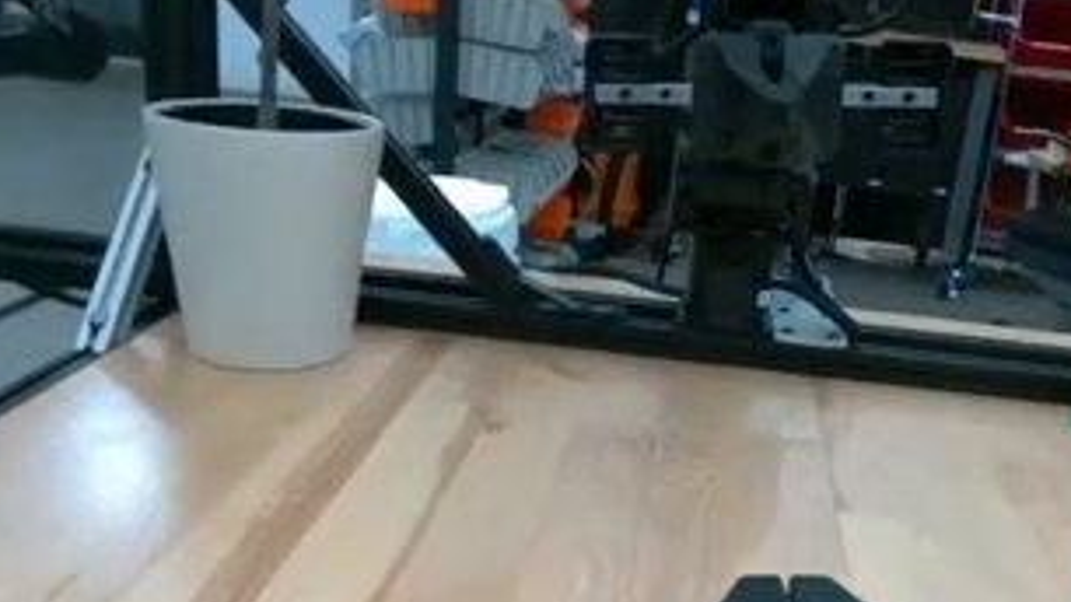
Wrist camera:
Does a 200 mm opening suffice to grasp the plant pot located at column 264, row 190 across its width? Yep
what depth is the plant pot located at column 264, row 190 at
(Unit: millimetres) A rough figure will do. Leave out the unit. 602
